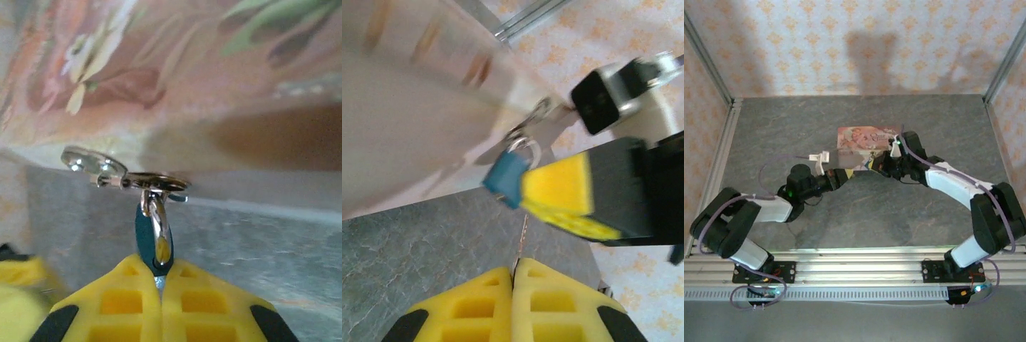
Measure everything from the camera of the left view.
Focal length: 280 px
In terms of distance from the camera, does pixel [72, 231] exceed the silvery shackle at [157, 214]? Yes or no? yes
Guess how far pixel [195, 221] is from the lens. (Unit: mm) 234 millimetres
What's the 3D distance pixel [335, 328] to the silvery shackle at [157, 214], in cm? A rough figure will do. 15 centimetres
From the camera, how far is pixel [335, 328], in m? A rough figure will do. 0.16 metres
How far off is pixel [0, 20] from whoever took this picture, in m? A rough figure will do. 0.61 metres
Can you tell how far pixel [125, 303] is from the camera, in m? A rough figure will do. 0.07 metres
